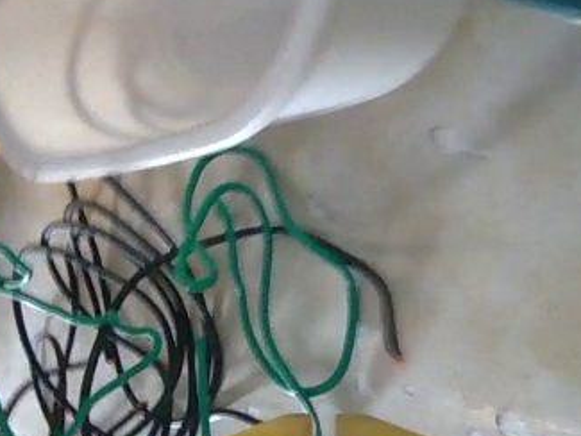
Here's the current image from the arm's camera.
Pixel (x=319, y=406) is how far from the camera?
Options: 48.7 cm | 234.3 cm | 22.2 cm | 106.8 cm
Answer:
22.2 cm
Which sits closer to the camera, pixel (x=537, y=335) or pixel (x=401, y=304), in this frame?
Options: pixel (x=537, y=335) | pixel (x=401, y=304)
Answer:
pixel (x=537, y=335)
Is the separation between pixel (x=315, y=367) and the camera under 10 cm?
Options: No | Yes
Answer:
No
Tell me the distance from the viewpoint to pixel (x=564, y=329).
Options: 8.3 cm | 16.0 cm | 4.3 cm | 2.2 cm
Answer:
16.0 cm
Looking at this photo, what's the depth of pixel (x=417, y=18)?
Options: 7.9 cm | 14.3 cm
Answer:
14.3 cm
